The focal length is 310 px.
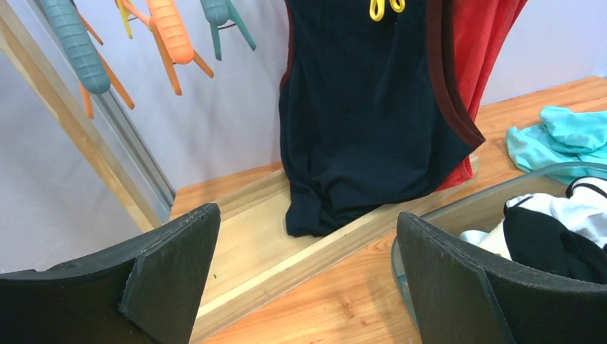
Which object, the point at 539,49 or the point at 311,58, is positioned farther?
the point at 539,49

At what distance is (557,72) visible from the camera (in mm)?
768

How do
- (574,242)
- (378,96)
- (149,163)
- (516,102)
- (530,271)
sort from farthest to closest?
(516,102), (149,163), (378,96), (574,242), (530,271)

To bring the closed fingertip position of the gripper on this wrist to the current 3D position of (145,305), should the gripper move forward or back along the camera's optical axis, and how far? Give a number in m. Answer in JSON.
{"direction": "back", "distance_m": 0.065}

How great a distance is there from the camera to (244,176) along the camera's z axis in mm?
752

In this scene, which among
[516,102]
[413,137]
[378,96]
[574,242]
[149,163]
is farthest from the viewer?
[516,102]

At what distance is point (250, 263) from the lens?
535 millimetres

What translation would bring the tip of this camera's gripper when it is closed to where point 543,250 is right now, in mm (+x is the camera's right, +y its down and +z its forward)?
(252, 62, 178)

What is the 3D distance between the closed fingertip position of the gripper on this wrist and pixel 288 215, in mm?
431

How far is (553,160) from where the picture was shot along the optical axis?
524mm

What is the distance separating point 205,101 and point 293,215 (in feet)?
1.033

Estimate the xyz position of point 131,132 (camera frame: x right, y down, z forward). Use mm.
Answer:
(-377, -91, 651)

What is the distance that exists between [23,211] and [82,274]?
0.440 meters

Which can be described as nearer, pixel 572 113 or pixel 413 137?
pixel 413 137

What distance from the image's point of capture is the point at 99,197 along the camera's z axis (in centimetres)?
51.9

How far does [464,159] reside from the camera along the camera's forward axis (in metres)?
0.465

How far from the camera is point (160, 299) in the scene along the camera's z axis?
9.3 cm

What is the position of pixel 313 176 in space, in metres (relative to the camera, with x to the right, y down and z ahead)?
(0.008, 0.003, 0.593)

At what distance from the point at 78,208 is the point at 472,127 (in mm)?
589

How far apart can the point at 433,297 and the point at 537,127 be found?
722 millimetres

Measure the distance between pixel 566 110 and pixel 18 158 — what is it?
927mm

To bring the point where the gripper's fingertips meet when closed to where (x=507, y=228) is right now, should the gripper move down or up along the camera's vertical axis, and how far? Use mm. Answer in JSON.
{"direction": "down", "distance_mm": 45}

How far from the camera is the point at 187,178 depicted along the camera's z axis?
29.99 inches

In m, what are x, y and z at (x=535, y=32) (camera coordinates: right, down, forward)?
(0.520, -0.327, 0.700)

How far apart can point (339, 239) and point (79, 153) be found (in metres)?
0.445

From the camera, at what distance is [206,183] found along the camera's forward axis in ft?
2.505

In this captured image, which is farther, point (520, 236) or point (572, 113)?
point (572, 113)
